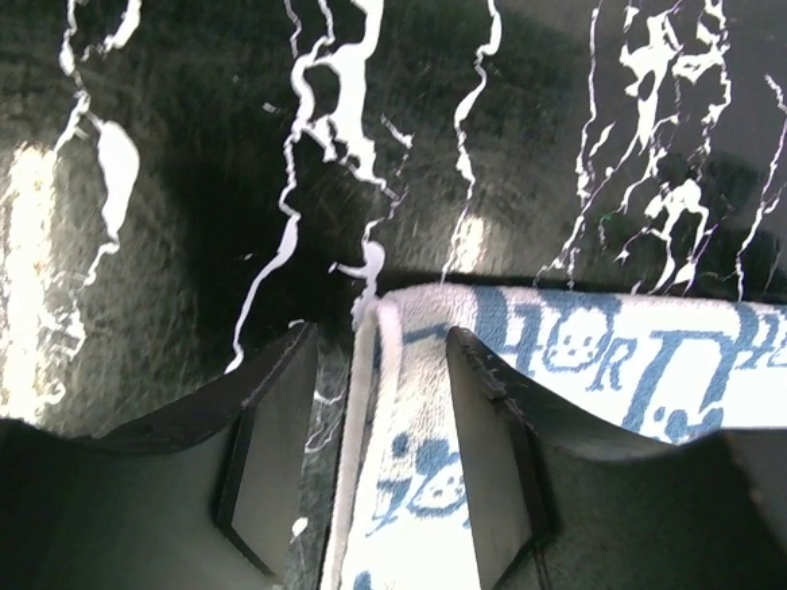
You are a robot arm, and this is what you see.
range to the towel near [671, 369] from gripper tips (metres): 0.117
